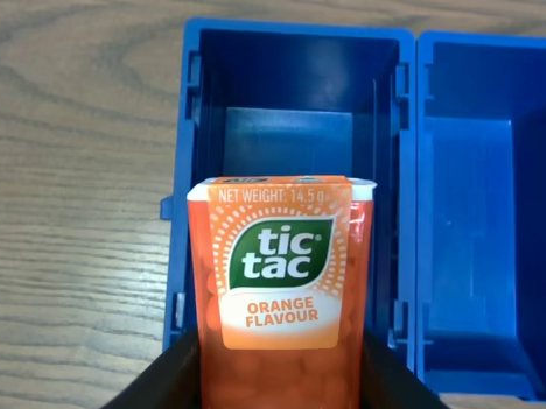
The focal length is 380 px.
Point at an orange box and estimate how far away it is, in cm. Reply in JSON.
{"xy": [279, 227], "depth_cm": 7.2}
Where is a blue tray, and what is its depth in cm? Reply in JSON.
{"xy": [510, 304], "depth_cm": 22.8}
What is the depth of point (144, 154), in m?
0.24
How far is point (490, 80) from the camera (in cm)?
19.5
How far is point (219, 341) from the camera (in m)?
0.07
